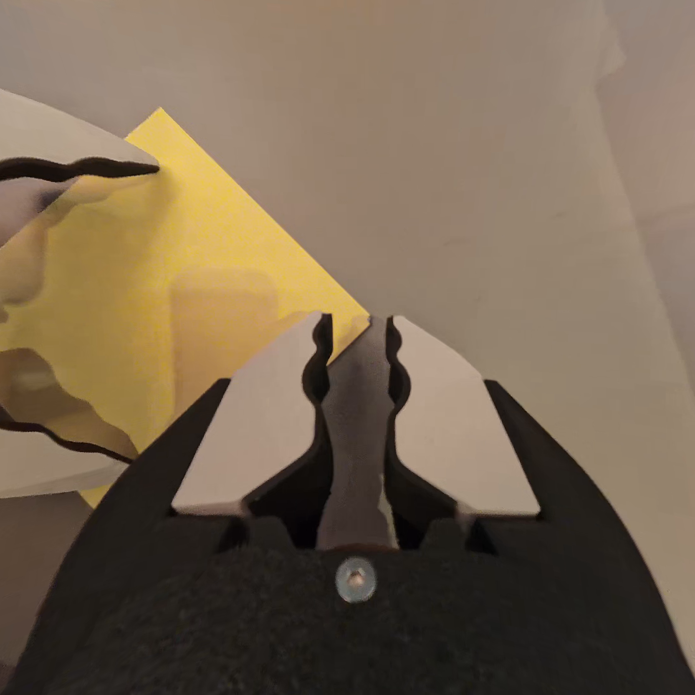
Check whether the distance from the camera to pixel (517, 283) is below 3 inches. (Y/N)
N
Pixel (163, 153) is less than 4 inches from camera, true? (Y/N)
N
Is pixel (2, 304) more distant from the camera than 3 inches? (Y/N)
Y
Tell me how far into the scene pixel (28, 179) sits, measured from the camera.
Roughly 6.8 inches
How far away from the viewer does pixel (490, 285) sit?
Roughly 6.4 inches
